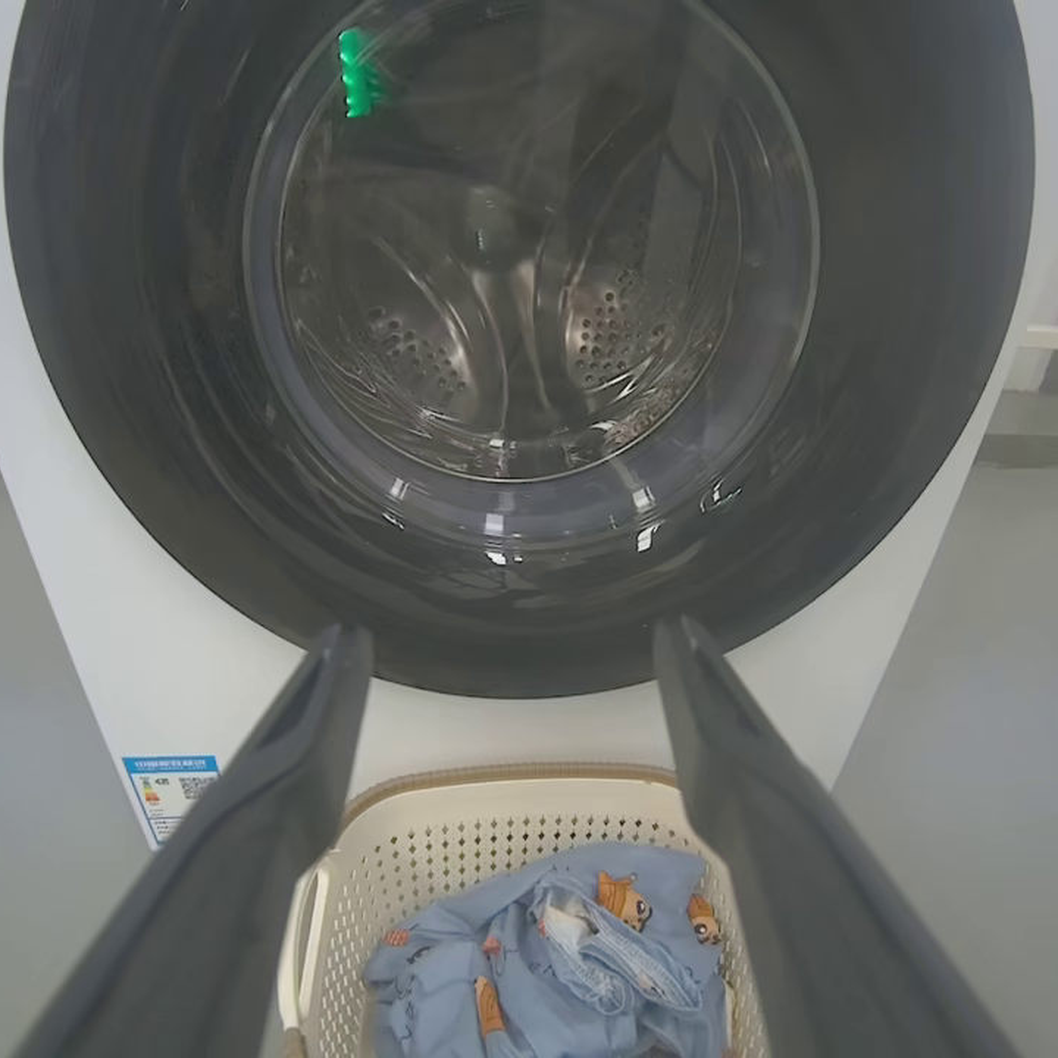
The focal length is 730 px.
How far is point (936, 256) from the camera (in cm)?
35.3
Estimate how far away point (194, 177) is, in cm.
32.7
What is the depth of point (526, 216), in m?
0.40
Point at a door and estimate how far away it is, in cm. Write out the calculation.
Pixel: (122, 368)
Endpoints: (38, 348), (999, 348)
Apparent size = 999 − 38 = 961 px
True size ≈ 47.7 cm
Distance = focal length × true size ÷ apparent size = 730 × 47.7 ÷ 961 = 36.2 cm
